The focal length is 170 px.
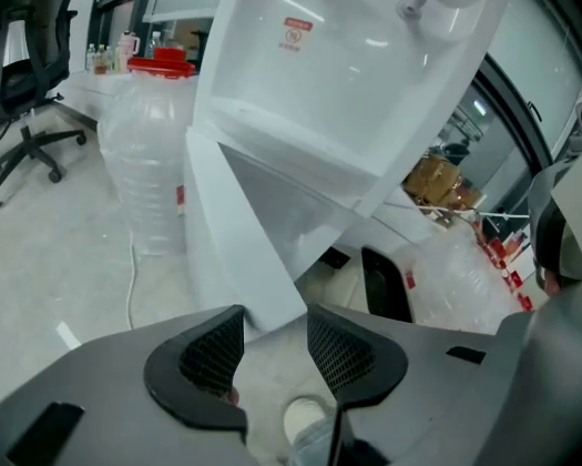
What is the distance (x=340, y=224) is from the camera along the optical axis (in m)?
0.292

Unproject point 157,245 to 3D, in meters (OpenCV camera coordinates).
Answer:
(-0.389, 0.043, 0.404)

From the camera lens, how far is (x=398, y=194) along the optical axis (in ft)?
1.677

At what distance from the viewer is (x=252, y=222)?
0.120 meters

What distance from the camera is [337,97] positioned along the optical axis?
0.164m

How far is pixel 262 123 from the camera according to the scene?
0.538 ft

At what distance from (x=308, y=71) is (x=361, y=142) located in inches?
4.31

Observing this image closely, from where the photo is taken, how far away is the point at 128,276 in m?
0.350

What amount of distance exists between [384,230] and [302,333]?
42.9 cm

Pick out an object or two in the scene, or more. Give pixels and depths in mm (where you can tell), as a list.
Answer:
- office chair (18, 74)
- door (236, 231): 114 mm

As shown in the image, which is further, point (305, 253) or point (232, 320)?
point (305, 253)

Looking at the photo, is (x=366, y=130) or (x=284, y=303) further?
(x=366, y=130)

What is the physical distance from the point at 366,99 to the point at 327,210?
0.180 meters

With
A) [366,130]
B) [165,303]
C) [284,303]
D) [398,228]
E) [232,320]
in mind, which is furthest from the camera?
[398,228]

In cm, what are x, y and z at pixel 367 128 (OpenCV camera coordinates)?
(9.7, -12.7, 17.8)

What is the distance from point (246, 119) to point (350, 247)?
568 millimetres

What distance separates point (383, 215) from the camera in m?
0.516

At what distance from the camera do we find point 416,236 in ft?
1.725
